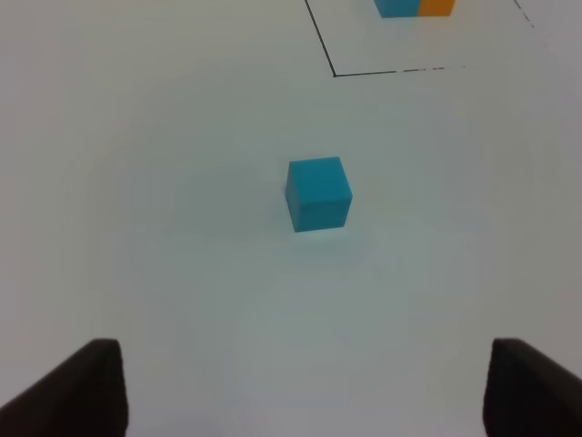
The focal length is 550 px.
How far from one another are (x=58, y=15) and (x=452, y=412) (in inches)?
18.31

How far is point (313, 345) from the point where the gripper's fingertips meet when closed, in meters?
0.223

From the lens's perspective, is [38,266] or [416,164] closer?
[38,266]

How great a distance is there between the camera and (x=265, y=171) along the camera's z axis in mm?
423

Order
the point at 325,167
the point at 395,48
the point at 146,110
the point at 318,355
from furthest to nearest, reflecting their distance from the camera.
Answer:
the point at 395,48
the point at 146,110
the point at 325,167
the point at 318,355

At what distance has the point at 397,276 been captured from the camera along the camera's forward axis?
0.381 meters

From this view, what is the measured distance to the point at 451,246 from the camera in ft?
1.317

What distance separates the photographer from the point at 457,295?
1.238 ft

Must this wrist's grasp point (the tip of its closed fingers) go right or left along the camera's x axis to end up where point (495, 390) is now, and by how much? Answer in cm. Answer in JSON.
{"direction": "right", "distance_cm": 3.7}

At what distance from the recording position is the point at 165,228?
1.246 feet

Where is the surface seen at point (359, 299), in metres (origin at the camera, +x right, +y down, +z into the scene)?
(0.042, 0.051, 0.366)

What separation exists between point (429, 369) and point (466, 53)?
1.094 feet

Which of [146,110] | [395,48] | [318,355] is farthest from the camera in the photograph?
[395,48]

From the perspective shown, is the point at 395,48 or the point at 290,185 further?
the point at 395,48

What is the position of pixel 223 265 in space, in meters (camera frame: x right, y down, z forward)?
(-0.049, 0.029, 0.368)

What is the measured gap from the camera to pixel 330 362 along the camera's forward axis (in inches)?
13.25

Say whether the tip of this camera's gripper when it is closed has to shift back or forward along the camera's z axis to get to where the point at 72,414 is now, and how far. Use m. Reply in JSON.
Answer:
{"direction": "back", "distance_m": 0.022}

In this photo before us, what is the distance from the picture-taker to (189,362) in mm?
326

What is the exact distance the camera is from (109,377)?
11.6 centimetres

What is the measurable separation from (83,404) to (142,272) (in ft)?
0.850

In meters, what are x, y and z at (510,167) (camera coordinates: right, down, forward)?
(0.176, -0.044, 0.457)

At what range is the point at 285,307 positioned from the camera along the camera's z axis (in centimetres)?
35.5

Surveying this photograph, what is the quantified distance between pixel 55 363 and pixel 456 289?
25.7 centimetres

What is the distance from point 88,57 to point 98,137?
97 millimetres

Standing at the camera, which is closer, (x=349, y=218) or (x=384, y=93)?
(x=349, y=218)

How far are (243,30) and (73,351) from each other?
33.4 cm

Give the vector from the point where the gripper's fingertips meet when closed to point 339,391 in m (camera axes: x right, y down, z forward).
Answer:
(0.022, 0.070, 0.203)
